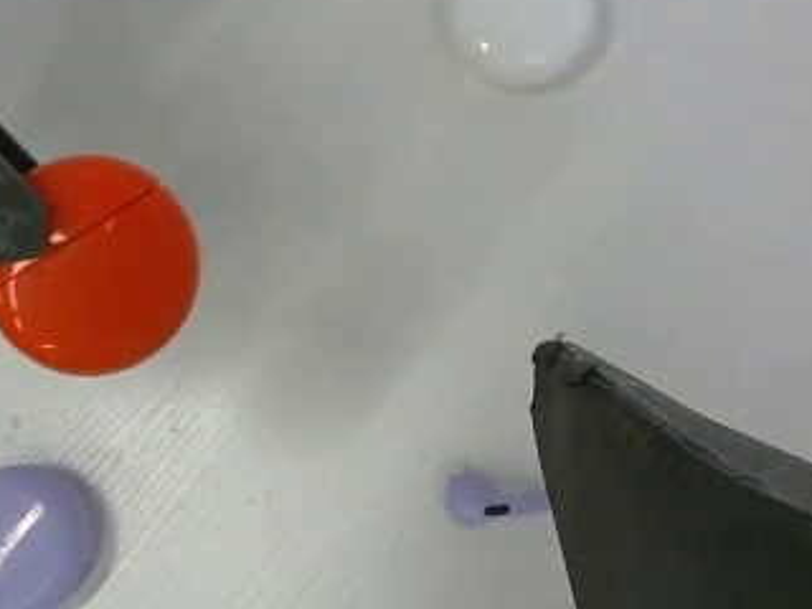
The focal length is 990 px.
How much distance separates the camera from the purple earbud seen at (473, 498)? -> approx. 29.6 cm
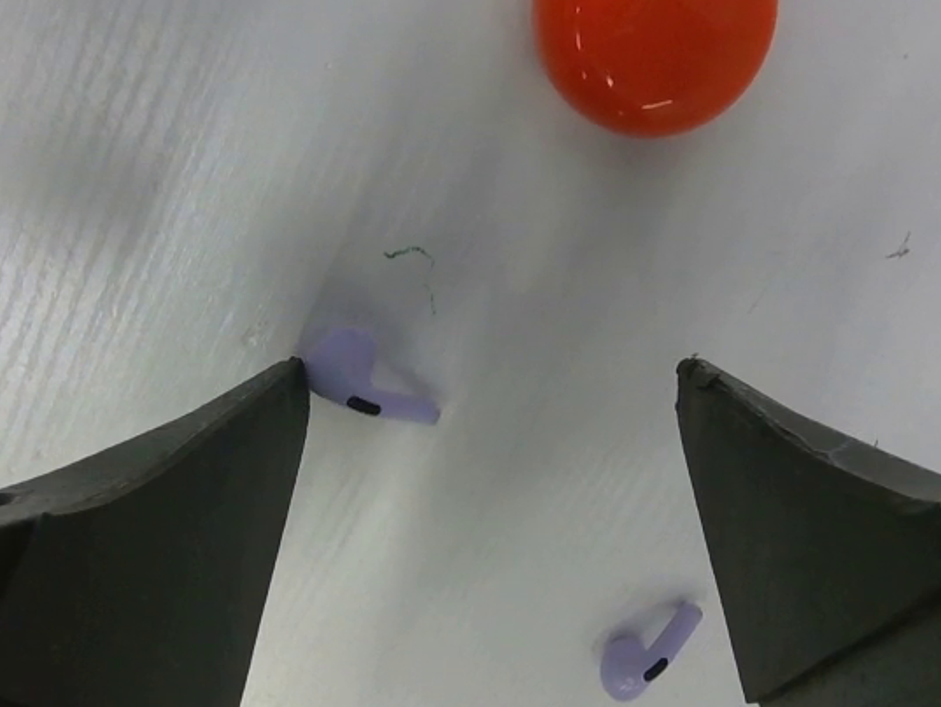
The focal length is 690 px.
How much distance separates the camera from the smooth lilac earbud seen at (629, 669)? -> approx. 17.9 cm
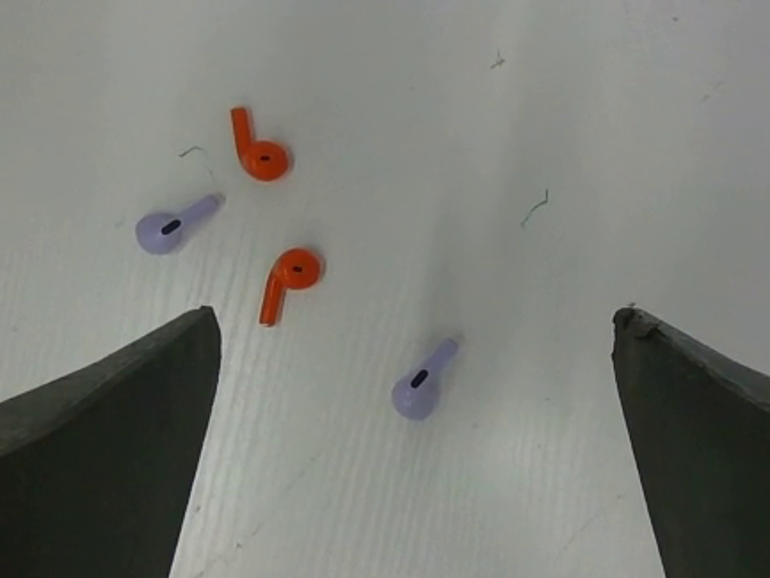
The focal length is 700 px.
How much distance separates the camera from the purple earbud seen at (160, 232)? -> approx. 25.5 cm
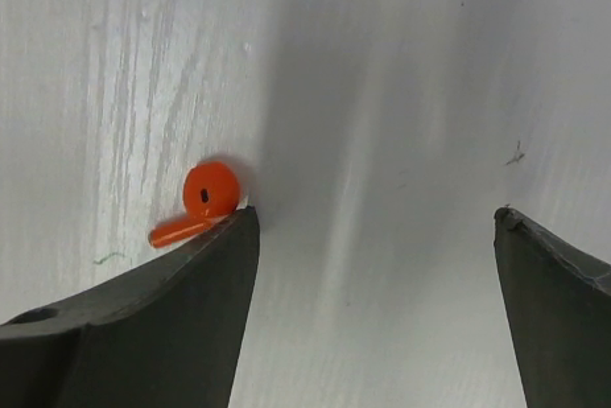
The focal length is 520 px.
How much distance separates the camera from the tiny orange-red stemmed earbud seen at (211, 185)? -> approx. 14.4 cm
